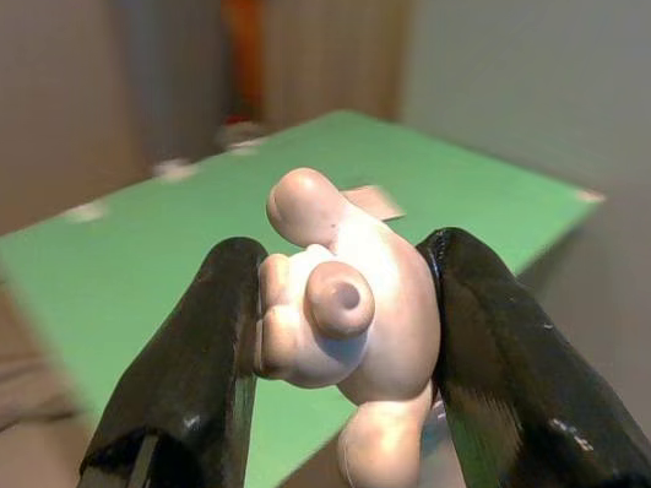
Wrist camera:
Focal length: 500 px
| the pink rubbery keychain charm near (342,297) depth (from camera) | 76 mm |
| line length the pink rubbery keychain charm near (342,297) to the surface at (587,211) | 633 mm |
| the surface at (361,422) distance from viewpoint | 84 mm |
| which nearer the surface at (426,137) or the surface at (419,281) | The surface at (419,281) |
| the surface at (356,467) camera distance | 80 mm |
| how much farther the surface at (304,218) is than the surface at (245,358) | 21 mm |
